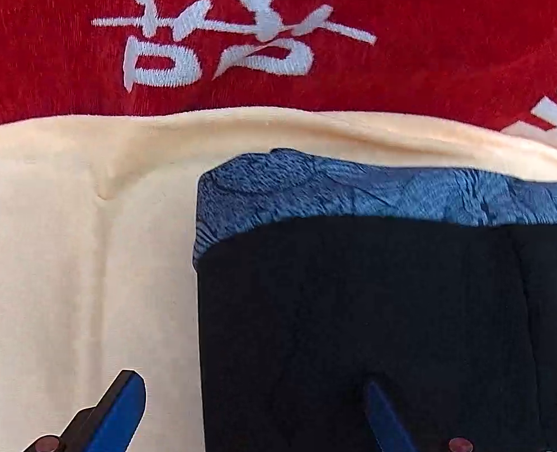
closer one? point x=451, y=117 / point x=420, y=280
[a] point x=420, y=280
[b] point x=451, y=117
a
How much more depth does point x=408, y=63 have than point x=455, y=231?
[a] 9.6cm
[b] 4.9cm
b
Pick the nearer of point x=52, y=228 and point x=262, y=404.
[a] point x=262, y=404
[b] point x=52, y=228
a
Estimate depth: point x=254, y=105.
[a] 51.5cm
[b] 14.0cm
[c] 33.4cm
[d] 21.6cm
d
